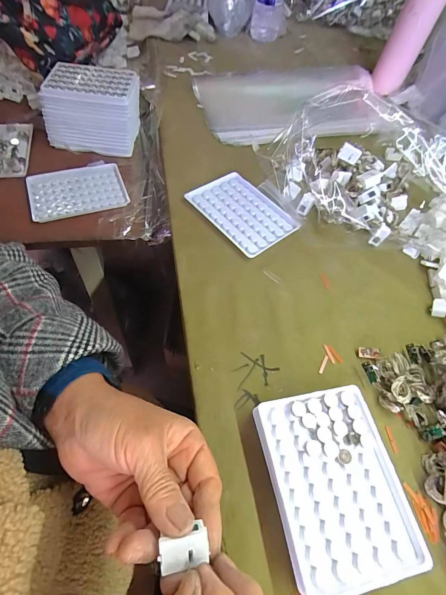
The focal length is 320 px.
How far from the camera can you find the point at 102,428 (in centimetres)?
20.5

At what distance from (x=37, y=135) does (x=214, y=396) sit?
1.633 ft

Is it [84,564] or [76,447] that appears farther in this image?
[84,564]

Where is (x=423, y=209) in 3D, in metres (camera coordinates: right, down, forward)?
(0.277, -0.121, 0.442)

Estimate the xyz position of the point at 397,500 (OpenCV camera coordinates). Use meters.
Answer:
(0.134, 0.156, 0.246)

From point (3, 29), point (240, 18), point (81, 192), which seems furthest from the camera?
point (240, 18)

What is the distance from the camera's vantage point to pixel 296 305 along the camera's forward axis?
35.9 cm

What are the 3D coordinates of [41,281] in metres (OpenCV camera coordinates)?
(-0.179, -0.016, 0.314)

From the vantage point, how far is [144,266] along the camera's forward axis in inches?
40.09

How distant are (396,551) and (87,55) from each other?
0.791 metres

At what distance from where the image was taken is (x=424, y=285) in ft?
1.308

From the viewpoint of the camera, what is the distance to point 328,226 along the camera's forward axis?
41.8cm

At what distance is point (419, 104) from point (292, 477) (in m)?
0.696

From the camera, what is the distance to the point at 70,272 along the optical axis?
58.8cm

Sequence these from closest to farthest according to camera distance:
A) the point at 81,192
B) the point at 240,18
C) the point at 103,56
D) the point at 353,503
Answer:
the point at 353,503 < the point at 81,192 < the point at 103,56 < the point at 240,18

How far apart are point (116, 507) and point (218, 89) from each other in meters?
0.624

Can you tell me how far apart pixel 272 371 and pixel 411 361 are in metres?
0.147

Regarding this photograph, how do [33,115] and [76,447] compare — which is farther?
[33,115]

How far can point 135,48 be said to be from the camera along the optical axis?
2.225 feet

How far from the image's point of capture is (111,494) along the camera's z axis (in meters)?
0.220

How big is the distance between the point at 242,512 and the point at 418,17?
780 mm

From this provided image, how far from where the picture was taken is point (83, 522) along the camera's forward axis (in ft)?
0.926

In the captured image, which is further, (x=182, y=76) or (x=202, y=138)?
(x=182, y=76)
